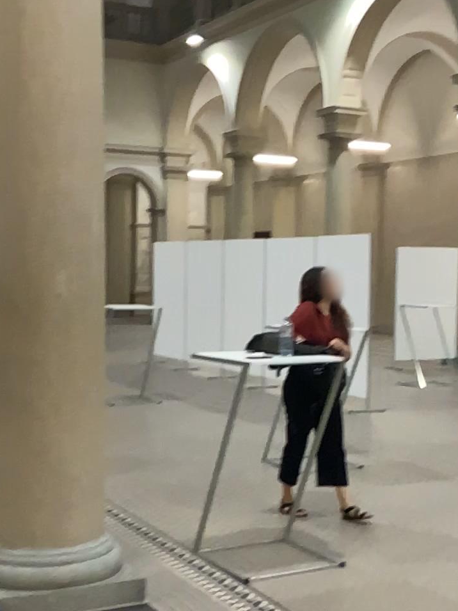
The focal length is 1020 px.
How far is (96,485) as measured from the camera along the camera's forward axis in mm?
4697

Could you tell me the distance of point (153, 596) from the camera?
15.4 feet

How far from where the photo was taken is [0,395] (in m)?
4.61

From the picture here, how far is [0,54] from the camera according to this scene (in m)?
4.55

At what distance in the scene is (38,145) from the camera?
452 centimetres

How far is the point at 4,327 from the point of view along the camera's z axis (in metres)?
4.57

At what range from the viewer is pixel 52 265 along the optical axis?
14.9ft
